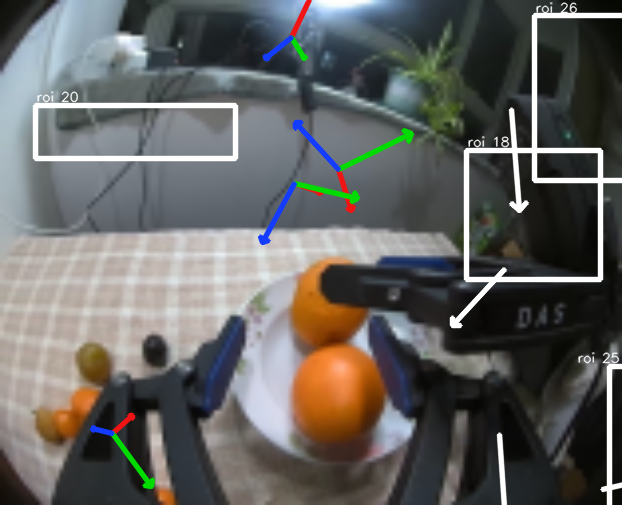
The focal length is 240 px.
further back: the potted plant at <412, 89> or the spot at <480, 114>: The spot at <480, 114>.
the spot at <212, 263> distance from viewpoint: 25.2 centimetres.
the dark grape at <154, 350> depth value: 14.7 centimetres.
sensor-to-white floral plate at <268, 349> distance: 18.3 centimetres.
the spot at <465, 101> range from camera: 110.3 centimetres.
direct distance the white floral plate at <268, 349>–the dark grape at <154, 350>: 9.3 centimetres.
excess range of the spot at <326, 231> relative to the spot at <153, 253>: 12.7 centimetres.
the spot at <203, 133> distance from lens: 32.9 centimetres.
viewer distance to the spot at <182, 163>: 35.1 centimetres.
